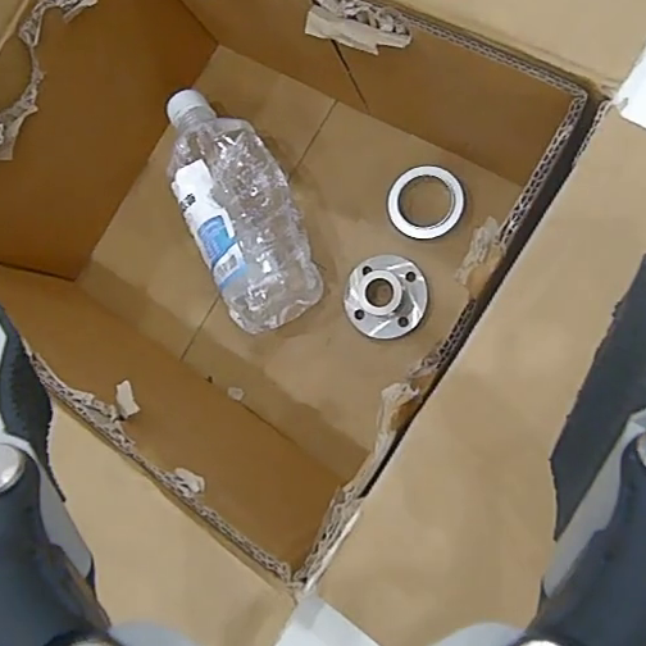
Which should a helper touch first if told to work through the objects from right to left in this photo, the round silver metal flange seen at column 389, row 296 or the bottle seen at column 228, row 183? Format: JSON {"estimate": "the round silver metal flange"}
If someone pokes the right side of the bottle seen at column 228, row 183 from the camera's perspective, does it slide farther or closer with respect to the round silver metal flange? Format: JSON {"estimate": "farther"}
